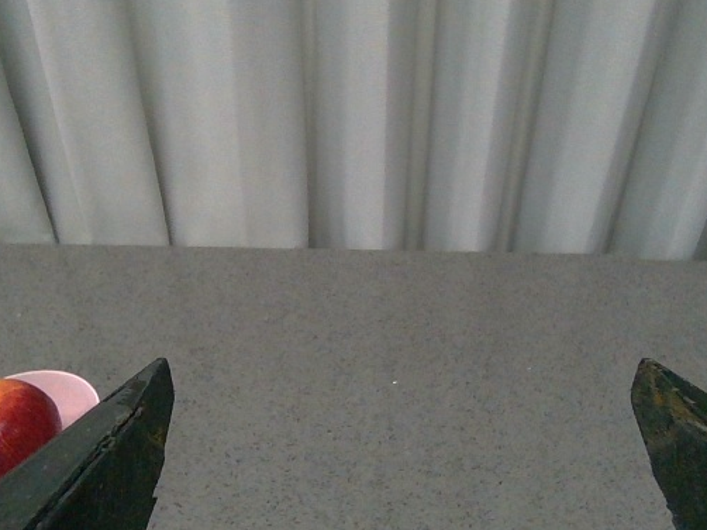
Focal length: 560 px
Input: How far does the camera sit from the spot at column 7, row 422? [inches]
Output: 14.0 inches or so.
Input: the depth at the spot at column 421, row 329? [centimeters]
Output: I'd say 57.2 centimeters.
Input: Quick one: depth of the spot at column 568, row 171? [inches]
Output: The spot at column 568, row 171 sits about 26.4 inches away.
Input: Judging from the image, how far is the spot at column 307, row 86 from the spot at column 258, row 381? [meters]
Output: It comes to 0.326 meters.
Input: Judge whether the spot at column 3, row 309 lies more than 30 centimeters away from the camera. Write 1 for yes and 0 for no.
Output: 1
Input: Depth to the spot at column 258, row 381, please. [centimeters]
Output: 50.5 centimeters, roughly.
